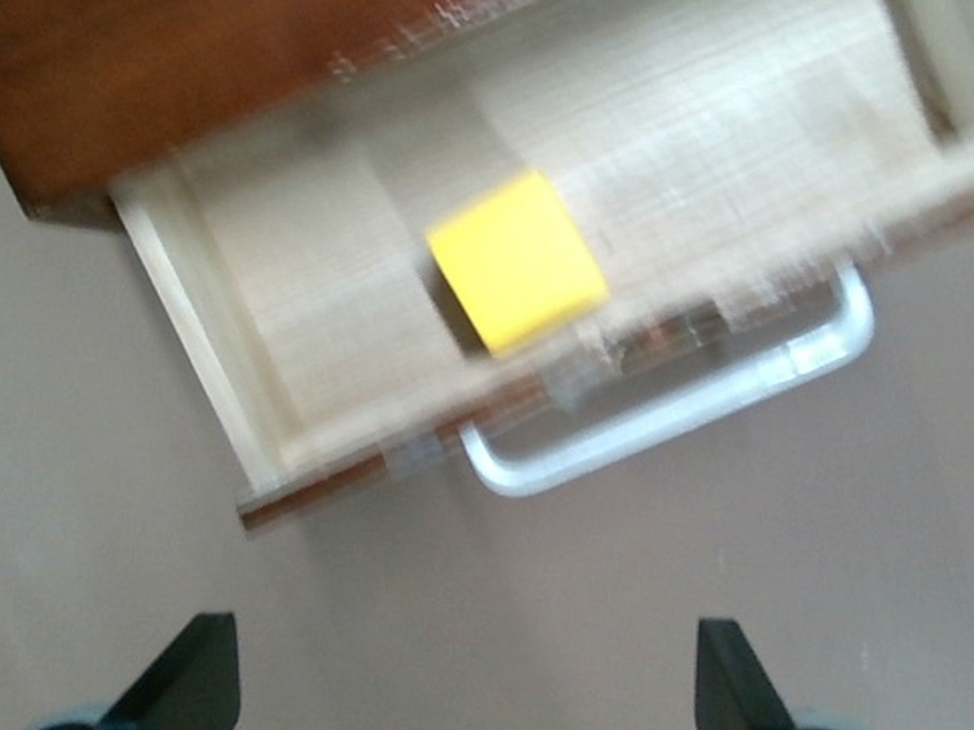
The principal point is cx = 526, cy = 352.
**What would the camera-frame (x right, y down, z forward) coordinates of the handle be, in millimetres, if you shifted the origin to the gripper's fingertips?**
132, -65, 140

